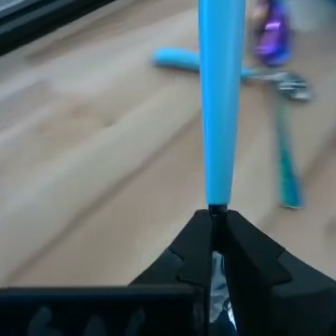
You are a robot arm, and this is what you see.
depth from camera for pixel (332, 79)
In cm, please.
29.9
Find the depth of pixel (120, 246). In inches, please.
8.1
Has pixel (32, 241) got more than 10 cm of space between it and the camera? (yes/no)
Yes
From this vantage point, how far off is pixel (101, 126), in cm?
23.5
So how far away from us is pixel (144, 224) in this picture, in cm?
21.3
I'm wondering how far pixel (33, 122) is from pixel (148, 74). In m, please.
0.100
